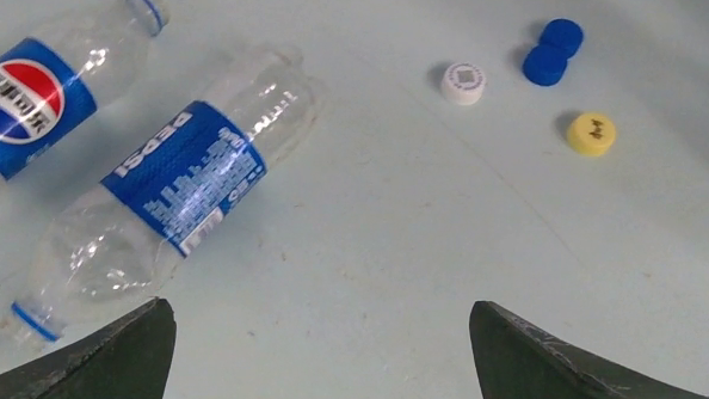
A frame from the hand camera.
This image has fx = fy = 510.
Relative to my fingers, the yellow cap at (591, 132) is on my right.
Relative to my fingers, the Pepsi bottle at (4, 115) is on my left.
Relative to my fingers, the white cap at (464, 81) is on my right.
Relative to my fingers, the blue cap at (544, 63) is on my right.
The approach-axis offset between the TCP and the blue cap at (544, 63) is 26.1 centimeters.
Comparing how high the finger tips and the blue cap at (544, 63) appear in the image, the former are lower.
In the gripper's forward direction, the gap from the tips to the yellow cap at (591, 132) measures 20.5 centimeters.
